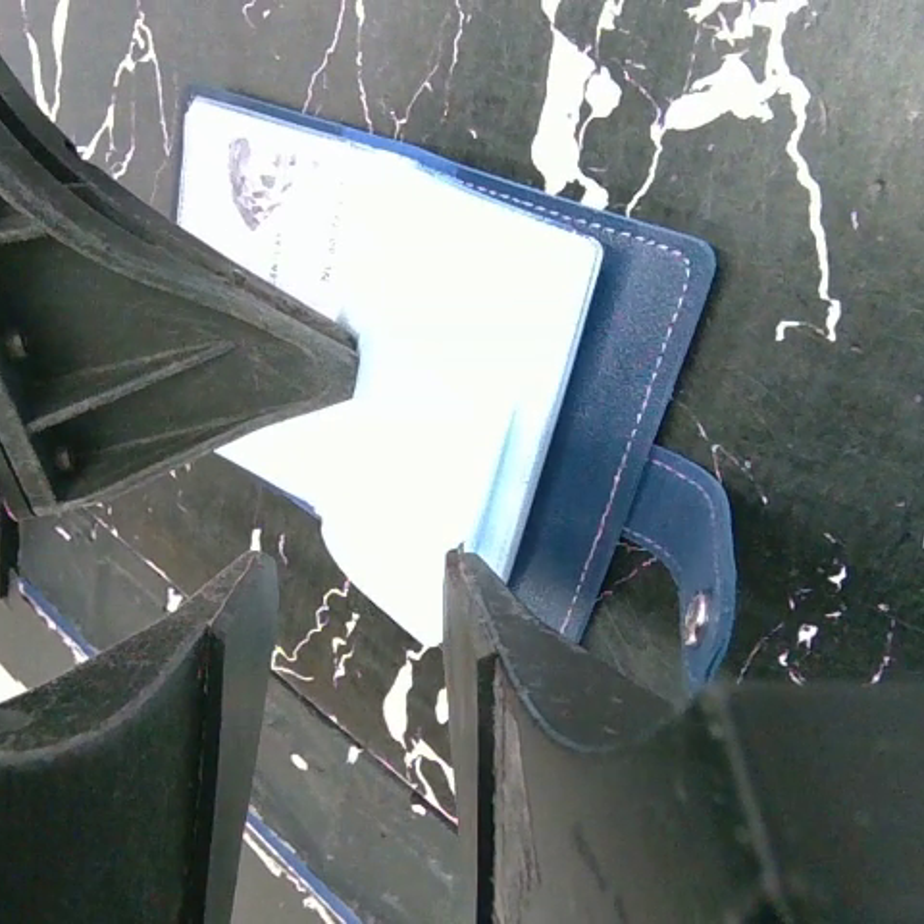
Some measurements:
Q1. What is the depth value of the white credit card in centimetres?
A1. 18.6

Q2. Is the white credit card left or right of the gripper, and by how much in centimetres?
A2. 1.9 right

